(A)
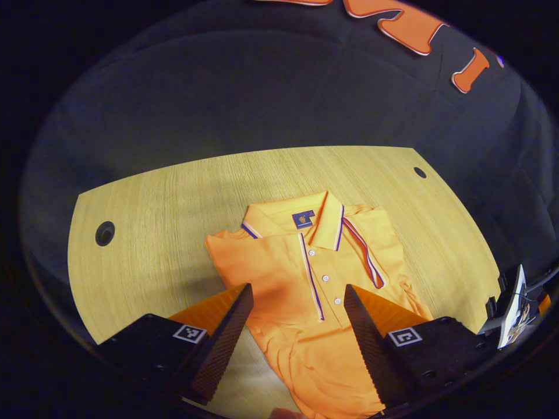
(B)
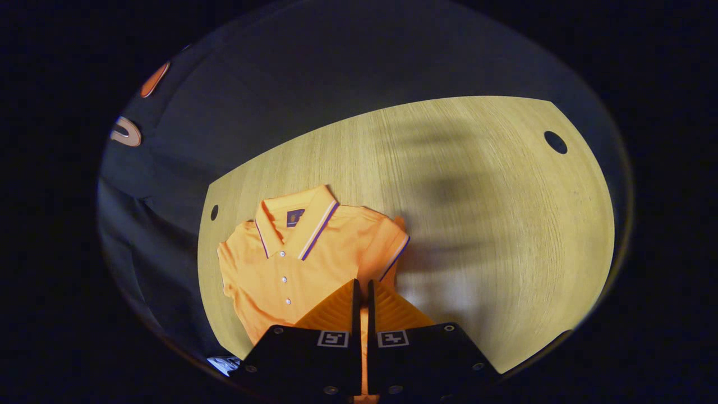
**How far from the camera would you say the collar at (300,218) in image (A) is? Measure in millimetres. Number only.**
311

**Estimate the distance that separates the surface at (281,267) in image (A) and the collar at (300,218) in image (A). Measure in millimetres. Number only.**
113

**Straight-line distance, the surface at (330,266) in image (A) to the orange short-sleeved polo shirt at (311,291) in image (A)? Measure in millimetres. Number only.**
57

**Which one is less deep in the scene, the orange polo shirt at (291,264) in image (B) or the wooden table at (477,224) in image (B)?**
wooden table

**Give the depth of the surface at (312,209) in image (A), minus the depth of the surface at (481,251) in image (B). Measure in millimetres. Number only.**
160

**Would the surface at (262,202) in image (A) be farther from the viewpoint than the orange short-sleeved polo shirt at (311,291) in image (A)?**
yes

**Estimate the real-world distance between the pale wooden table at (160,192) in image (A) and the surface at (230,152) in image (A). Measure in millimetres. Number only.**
173

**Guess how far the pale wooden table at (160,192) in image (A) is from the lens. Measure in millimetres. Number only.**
304

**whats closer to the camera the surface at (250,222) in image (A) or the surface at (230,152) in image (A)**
surface at (250,222) in image (A)

